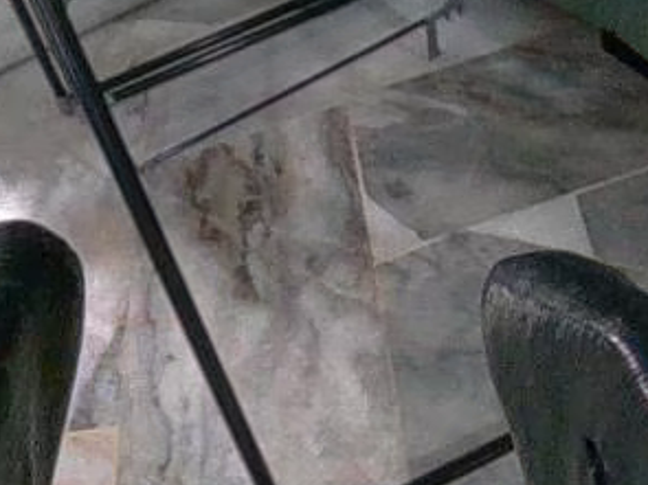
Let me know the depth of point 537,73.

That's 115.4 cm.

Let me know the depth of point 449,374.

That's 88.1 cm.

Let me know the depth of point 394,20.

That's 125.0 cm.

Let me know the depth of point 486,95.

That's 113.4 cm.

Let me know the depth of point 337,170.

That's 108.2 cm.

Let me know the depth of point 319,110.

That's 115.5 cm.

